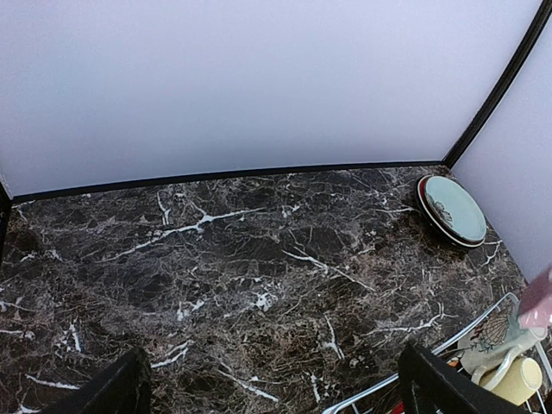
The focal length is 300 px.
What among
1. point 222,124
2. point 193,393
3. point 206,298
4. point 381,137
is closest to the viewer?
point 193,393

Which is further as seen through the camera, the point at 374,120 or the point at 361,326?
the point at 374,120

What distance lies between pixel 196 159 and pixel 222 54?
201 millimetres

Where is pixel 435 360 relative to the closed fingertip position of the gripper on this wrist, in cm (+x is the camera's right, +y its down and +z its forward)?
(4.9, -0.7, -2.0)

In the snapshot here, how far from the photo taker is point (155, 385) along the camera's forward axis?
0.295 meters

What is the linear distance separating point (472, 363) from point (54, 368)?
1.964ft

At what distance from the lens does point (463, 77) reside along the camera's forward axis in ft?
1.908

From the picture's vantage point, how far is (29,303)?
30.3cm

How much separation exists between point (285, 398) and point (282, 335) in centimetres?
8.9

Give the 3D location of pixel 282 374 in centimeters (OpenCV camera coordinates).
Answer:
(1.7, 21.5, 34.2)

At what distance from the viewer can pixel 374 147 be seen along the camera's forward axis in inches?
26.70

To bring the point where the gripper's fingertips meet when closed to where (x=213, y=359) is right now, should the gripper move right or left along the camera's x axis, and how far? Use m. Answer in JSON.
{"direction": "left", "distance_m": 0.072}

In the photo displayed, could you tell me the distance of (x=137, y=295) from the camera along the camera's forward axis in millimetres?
363

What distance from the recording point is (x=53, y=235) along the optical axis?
37.9 centimetres

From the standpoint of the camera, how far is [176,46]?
0.354m

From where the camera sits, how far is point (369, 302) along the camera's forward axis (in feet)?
1.447

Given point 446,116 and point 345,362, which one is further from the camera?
point 446,116

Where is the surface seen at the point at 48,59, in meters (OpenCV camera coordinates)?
(-0.296, -0.200, 0.286)

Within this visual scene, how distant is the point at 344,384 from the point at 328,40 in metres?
0.518

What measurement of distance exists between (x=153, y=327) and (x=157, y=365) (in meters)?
0.051

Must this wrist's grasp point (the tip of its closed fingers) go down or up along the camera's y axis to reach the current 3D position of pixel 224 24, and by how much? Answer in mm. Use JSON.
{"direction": "up", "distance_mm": 308}

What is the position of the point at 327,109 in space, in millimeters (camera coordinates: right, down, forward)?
(112, -189, 542)

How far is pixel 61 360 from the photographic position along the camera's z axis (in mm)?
275

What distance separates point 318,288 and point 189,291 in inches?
7.60

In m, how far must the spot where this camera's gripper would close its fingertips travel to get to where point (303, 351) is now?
0.313

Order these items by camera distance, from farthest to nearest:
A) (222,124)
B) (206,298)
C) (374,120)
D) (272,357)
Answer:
(374,120) → (222,124) → (206,298) → (272,357)

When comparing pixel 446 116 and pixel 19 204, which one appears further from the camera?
pixel 446 116
